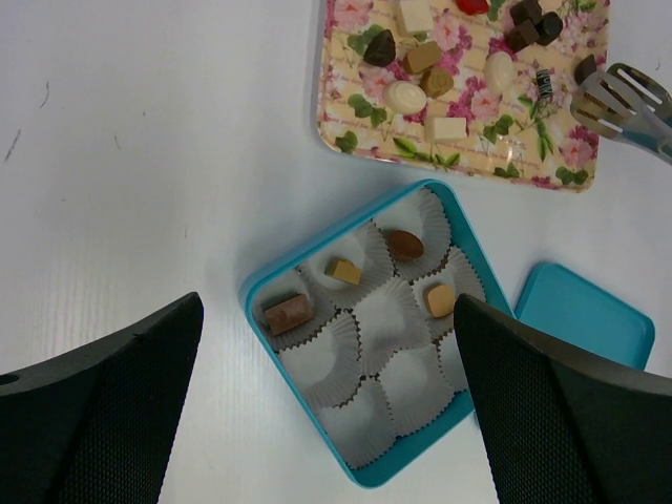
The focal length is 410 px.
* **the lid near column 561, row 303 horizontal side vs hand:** right
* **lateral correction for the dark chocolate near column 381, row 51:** right
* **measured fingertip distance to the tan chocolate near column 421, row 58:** 0.279 meters
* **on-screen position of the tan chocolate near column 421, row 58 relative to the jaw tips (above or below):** above
